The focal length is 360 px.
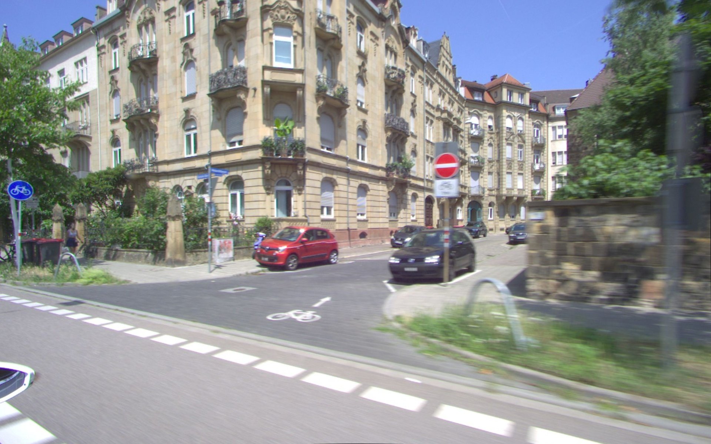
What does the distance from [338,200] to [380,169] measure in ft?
20.0

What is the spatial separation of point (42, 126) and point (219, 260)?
7.10 metres

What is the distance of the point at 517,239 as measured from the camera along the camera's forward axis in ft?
84.9

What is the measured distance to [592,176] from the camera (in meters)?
9.91

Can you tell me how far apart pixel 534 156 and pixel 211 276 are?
5531cm

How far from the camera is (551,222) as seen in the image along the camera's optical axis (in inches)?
270

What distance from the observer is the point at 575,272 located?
6722 mm

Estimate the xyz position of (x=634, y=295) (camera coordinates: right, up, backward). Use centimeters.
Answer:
(476, -110, -621)

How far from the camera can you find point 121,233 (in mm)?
15550

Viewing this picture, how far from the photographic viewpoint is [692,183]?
3202 mm

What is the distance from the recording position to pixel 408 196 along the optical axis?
1237 inches

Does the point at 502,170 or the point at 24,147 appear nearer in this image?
the point at 24,147

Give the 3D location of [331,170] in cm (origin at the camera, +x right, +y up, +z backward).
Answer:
(-145, 334, -2153)

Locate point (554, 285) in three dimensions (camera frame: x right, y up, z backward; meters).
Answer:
(3.75, -1.03, -6.87)

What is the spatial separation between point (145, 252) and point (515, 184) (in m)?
46.0

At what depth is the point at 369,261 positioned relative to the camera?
16168mm

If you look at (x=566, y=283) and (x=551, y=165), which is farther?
(x=551, y=165)

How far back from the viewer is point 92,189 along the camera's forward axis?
23372 millimetres

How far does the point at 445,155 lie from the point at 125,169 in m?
23.3

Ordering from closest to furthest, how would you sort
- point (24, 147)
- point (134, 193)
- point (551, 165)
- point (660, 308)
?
point (660, 308) < point (24, 147) < point (134, 193) < point (551, 165)

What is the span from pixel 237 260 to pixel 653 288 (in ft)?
46.4

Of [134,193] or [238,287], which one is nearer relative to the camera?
[238,287]

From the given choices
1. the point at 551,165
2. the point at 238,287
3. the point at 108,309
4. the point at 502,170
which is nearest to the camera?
the point at 108,309
